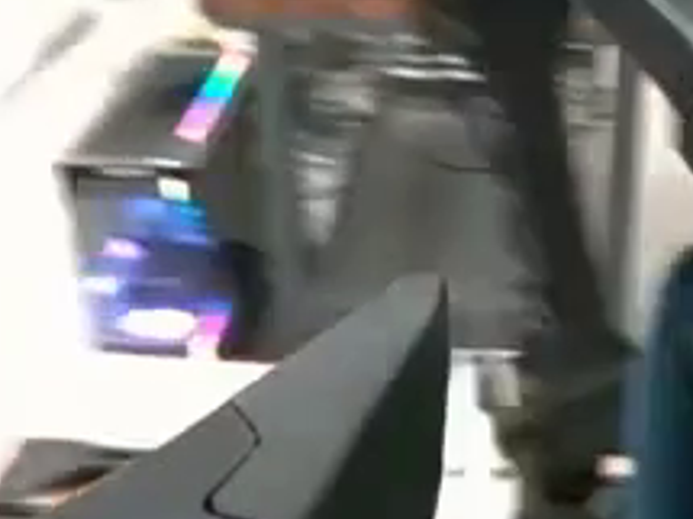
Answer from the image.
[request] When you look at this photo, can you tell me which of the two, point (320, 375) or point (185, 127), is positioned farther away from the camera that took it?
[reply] point (185, 127)
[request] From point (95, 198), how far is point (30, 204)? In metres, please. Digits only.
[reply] 0.99
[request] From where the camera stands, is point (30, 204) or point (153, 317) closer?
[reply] point (153, 317)
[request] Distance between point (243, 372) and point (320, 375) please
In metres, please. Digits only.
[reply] 0.79
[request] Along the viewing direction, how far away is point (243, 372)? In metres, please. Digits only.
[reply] 0.86
